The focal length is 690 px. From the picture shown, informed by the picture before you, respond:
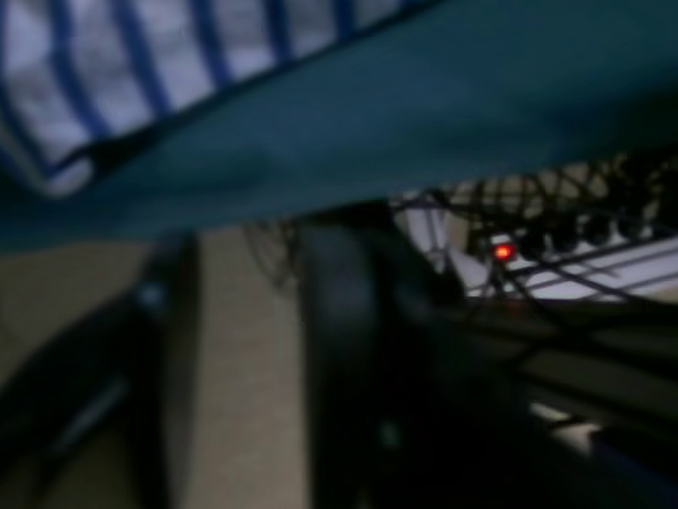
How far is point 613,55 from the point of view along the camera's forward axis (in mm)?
205

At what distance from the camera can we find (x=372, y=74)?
20.0 cm

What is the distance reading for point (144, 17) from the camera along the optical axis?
0.589ft

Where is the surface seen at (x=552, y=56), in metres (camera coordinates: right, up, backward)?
(0.058, 0.053, -0.204)

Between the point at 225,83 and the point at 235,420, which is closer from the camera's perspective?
the point at 225,83

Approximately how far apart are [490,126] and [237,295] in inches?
32.40

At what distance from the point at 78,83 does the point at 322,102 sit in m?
0.065

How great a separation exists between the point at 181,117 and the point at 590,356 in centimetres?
29.1

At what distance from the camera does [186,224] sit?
216mm

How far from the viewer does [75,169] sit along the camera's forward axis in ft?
0.580

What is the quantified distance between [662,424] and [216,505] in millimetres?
749

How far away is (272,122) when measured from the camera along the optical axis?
198mm

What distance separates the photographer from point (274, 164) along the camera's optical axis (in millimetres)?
203

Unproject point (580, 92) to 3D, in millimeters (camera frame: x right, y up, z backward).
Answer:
(67, 44, -207)

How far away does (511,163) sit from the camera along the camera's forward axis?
0.741 feet

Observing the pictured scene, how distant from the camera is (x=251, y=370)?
3.220 ft

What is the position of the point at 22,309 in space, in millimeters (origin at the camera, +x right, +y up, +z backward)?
(-444, -77, -929)

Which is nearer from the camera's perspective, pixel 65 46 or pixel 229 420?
pixel 65 46

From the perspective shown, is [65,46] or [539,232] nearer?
[65,46]

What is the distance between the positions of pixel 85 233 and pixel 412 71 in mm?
108

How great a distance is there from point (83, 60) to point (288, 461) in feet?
2.809
